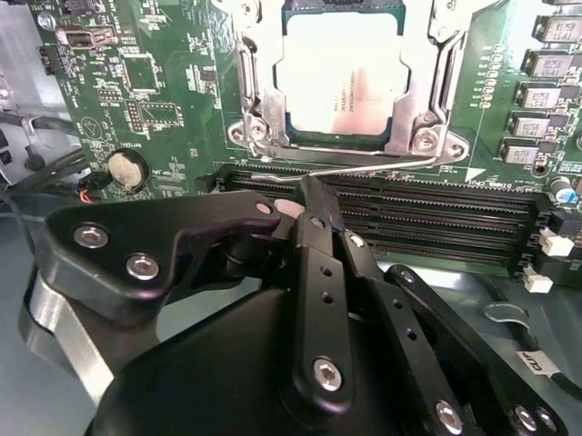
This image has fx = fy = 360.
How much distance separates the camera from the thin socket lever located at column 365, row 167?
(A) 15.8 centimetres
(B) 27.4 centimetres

A

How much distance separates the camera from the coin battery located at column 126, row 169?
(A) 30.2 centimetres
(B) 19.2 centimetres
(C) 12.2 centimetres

B

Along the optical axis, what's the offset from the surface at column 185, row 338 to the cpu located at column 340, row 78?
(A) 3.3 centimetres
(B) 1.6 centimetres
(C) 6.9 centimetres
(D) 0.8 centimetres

C

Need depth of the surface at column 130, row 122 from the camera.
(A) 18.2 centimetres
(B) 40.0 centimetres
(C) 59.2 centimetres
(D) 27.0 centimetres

A

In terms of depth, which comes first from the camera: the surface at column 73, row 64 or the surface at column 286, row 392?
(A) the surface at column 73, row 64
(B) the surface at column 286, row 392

B

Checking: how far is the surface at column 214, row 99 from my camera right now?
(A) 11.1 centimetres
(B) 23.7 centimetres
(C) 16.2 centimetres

C

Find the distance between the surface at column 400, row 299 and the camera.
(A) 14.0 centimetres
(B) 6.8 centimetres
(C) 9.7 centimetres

C

